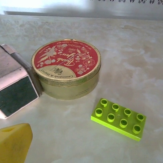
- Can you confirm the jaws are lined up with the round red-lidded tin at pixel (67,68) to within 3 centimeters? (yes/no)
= no
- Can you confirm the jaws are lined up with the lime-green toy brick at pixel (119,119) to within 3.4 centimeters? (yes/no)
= no
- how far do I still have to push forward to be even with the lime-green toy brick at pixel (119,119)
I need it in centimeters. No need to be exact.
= 6
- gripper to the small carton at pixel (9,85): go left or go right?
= left
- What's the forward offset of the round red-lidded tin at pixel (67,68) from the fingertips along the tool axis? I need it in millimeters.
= 99
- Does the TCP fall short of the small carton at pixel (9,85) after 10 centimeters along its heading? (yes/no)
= no
